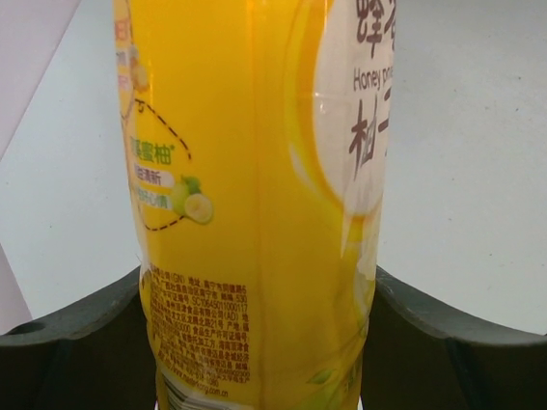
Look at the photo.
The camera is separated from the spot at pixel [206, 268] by 0.073m.
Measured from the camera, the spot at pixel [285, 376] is 0.080m away.
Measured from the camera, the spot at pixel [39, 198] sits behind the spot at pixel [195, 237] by 0.525m.
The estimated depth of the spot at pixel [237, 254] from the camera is 0.071m.
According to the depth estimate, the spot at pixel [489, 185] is 0.282m from the camera.
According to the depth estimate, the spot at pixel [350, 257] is 0.081m from the camera.
